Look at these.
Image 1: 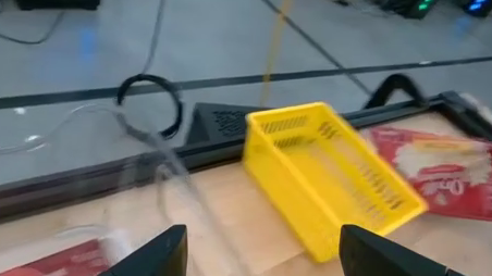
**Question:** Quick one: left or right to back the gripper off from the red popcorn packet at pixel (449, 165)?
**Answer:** left

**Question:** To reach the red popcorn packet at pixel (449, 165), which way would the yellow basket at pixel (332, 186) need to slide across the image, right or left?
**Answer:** right

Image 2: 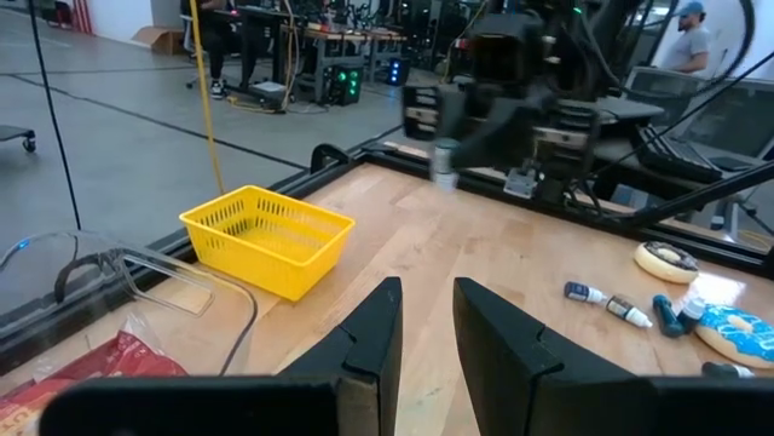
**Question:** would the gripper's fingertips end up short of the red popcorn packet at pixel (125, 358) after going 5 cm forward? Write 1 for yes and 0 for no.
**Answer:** 1

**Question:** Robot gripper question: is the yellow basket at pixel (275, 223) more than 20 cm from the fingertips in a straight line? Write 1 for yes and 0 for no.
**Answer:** 1

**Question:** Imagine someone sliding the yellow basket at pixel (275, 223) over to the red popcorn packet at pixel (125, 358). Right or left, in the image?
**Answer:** left

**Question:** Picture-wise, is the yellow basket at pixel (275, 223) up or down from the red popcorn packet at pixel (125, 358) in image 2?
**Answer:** up

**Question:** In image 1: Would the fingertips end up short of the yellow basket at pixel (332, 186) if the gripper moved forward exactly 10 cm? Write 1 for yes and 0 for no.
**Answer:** 1

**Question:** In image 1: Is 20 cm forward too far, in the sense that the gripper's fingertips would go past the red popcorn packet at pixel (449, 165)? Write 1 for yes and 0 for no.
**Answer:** 0

